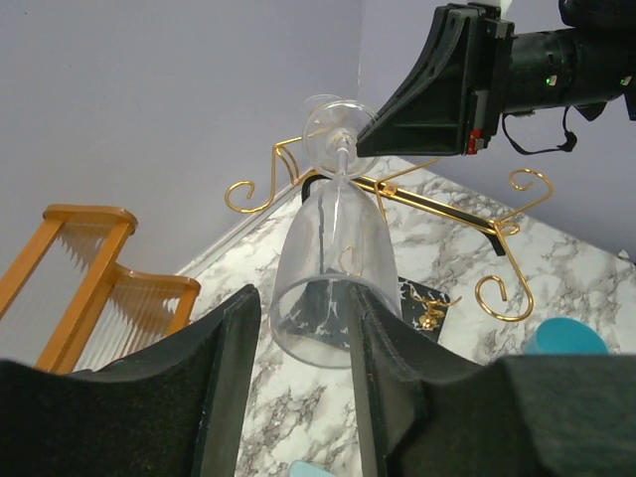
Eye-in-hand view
### Compute the depth of the surface at (139, 371) in camera coordinates. Measure in centimetres. Round it. Reply in plain English.
The surface at (139, 371) is at a depth of 7 cm.

### Judging by depth only, is the surface at (185, 84) nearer to the viewer than the surface at (486, 272)?
yep

### Depth of the surface at (467, 294) from the viewer? Measure in centimetres. Round it. Reply in plain English.
The camera's distance to the surface at (467, 294) comes out to 71 cm.

